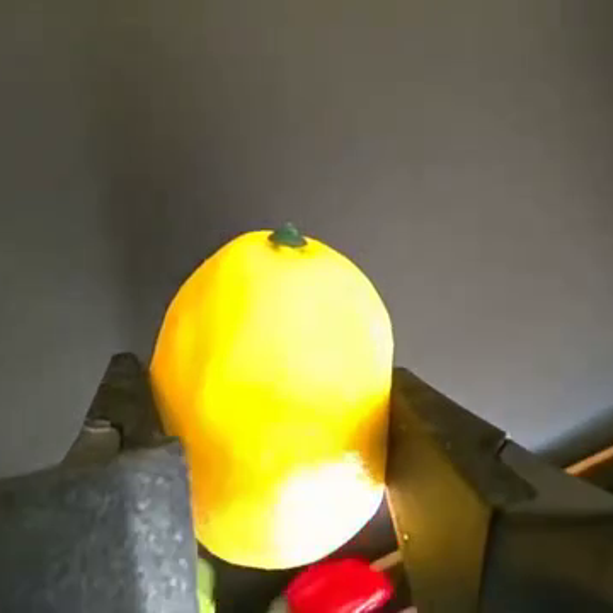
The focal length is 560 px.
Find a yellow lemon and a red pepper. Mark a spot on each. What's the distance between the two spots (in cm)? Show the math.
Yellow lemon: pixel (273, 348), depth ≈ 8.4 cm
Red pepper: pixel (338, 586), depth ≈ 20.0 cm
Difference in the image plane ≈ 9.9 cm
Depth difference = 20.0 − 8.4 = 11.6 cm
Total distance = √(difference in the image plane² + depth difference²) = √(9.9² + 11.6²) = 15.3 cm
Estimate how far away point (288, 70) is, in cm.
14.9
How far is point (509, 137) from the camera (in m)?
0.164
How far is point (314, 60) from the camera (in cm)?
14.9
